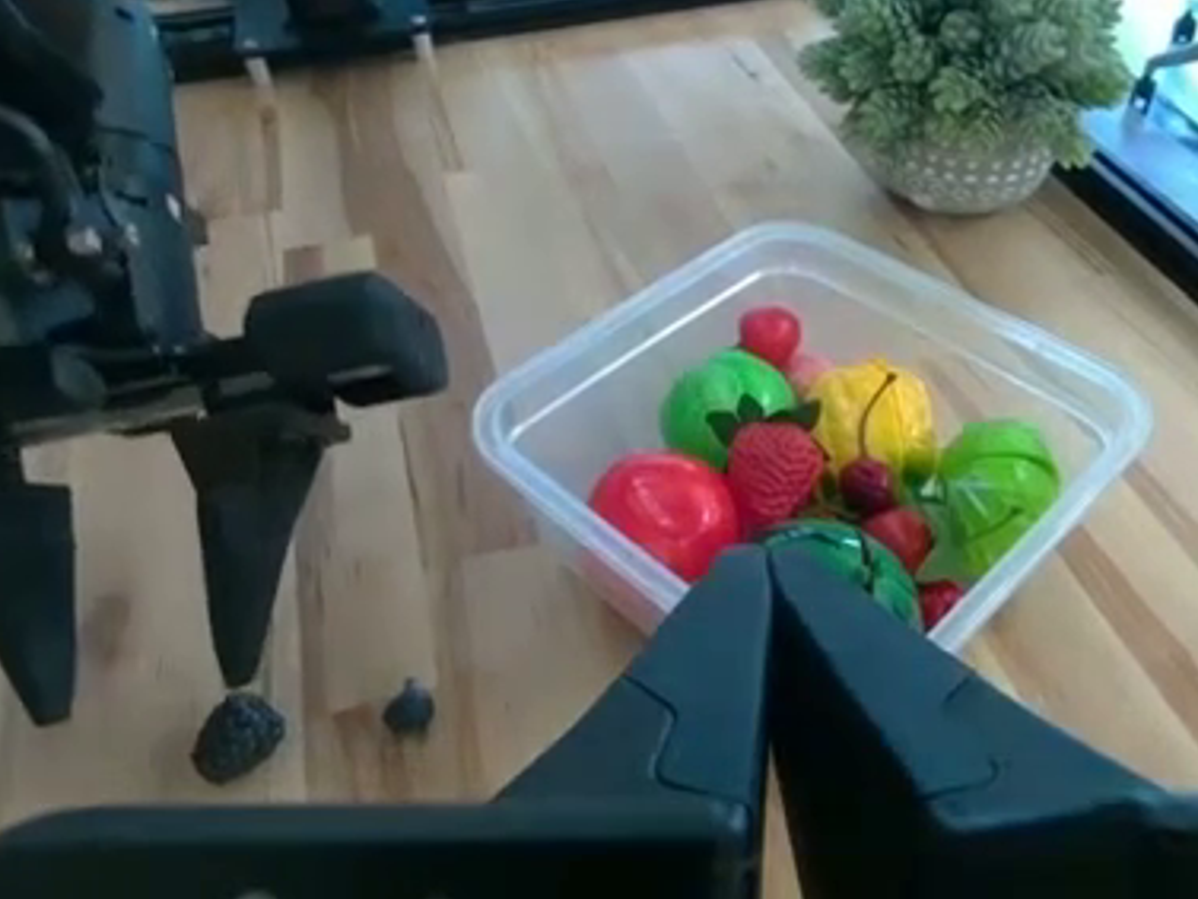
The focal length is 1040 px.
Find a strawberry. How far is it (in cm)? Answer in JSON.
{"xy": [773, 452], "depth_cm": 35.1}
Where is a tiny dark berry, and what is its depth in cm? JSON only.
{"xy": [236, 741], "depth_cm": 31.4}
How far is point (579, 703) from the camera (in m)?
0.34
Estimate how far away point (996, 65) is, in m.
0.46
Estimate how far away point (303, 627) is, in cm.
35.8
